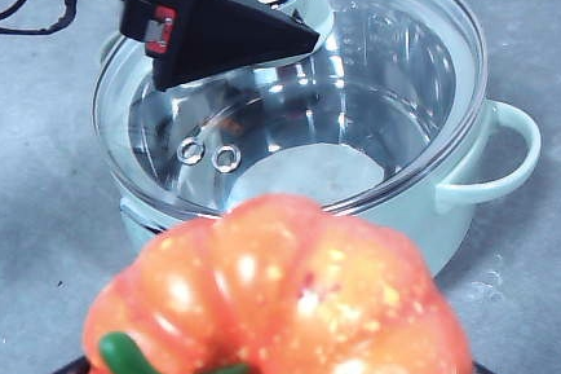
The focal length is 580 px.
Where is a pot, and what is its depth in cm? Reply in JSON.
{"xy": [375, 127], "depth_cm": 46.3}
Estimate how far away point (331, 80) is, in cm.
45.5
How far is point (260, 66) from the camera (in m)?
0.355
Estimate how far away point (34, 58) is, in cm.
65.6
